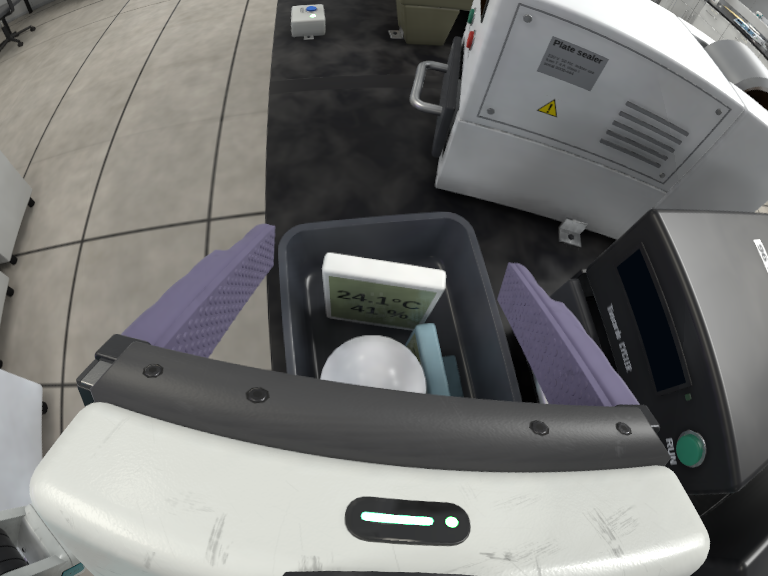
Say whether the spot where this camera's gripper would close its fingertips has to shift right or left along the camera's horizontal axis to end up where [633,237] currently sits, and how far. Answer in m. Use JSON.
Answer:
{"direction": "right", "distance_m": 0.143}

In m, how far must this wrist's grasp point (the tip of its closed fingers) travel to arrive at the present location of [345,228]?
0.121

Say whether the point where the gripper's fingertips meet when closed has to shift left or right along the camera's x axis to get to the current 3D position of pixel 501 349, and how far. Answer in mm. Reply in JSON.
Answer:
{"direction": "right", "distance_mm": 88}

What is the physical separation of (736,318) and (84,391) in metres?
0.284

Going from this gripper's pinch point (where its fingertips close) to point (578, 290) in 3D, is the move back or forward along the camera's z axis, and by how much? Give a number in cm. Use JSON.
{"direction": "forward", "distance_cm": 3.3}

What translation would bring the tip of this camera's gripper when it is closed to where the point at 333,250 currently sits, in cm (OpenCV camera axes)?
(-4.9, -2.0, 13.3)

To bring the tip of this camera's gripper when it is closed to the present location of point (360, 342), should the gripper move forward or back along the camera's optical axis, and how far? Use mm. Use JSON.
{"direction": "forward", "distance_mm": 32}

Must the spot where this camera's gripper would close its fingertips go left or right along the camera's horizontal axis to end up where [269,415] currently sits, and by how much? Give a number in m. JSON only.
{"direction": "left", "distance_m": 0.025}

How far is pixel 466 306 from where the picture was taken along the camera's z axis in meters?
0.336

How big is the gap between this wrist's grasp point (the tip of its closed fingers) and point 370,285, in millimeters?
59

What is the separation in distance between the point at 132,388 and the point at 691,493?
0.253 metres

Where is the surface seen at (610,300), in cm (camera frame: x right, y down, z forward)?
(14.6, 0.8, 21.8)

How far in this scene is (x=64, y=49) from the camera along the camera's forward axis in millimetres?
1868

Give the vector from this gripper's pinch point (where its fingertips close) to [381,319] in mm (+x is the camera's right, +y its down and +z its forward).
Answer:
(-6, 40, 115)

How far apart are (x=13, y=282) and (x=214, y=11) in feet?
7.223

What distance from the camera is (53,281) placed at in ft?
3.799

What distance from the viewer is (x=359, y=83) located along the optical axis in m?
0.489

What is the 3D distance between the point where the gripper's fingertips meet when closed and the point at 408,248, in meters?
0.154

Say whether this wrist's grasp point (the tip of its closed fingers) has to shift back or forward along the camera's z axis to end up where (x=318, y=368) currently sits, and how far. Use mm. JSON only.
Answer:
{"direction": "forward", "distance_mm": 113}

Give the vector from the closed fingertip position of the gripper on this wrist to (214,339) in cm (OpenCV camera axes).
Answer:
(-6.6, 3.3, -7.6)
